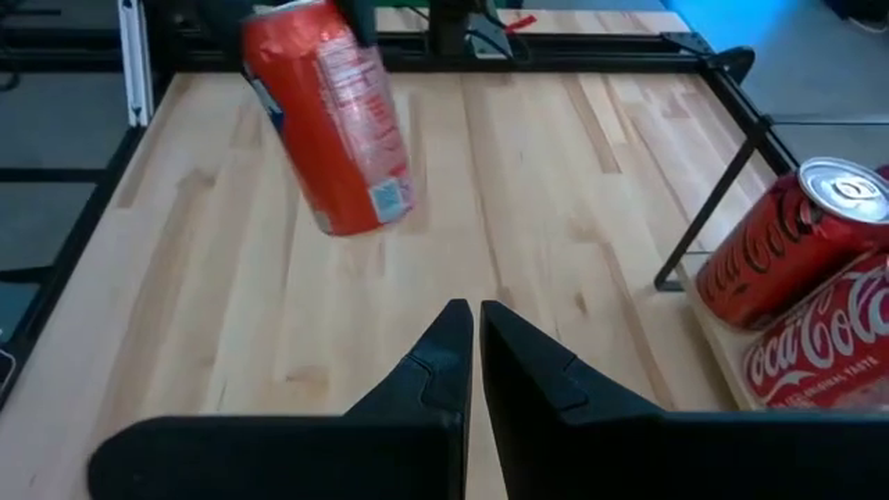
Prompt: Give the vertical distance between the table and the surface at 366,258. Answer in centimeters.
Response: ~0.0 centimeters

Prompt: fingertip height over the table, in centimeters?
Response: ~24.3 centimeters

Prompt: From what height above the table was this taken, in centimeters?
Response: ~34.0 centimeters

